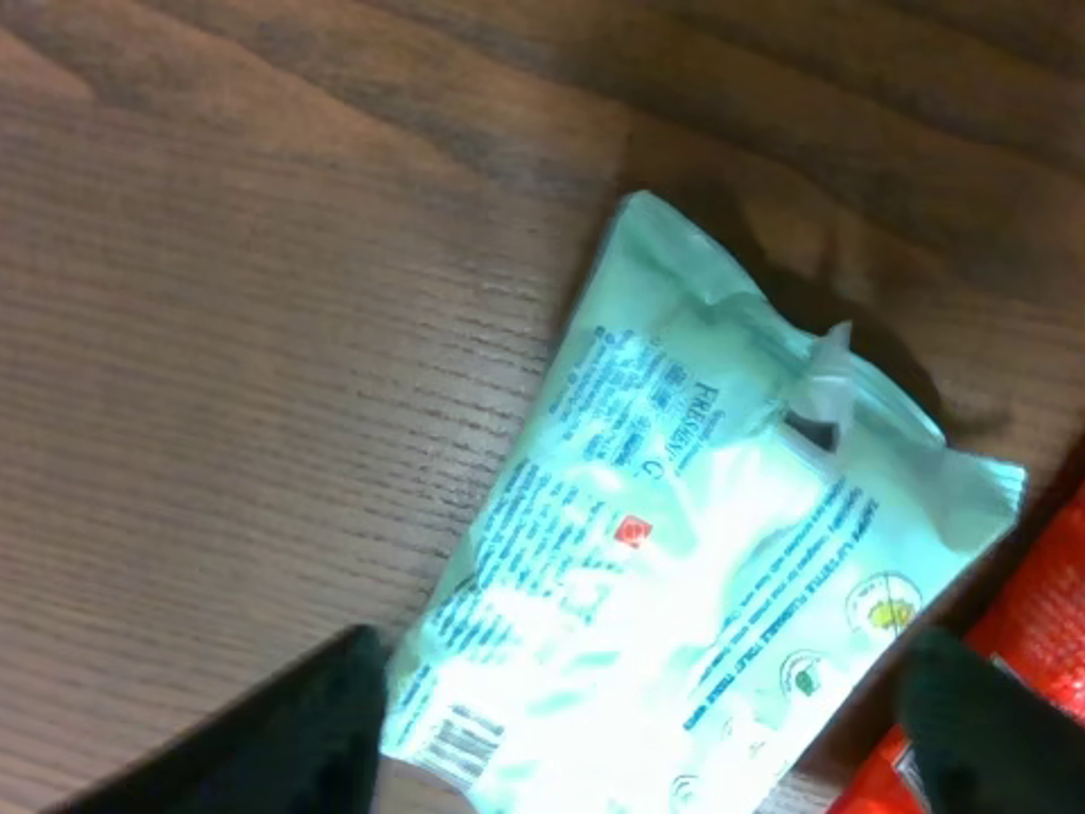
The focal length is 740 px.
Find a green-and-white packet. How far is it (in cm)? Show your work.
Pixel: (735, 516)
Opposite edges: (505, 464), (843, 697)
Span in pixels = √((843 − 505)² + (697 − 464)²) = 411 px
True span ≈ 7.2 cm
Depth = focal length × true span ÷ span in pixels = 740 × 7.2 ÷ 411 = 13.0 cm
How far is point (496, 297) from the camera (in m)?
0.139
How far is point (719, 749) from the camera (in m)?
0.135
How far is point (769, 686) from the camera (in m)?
0.130
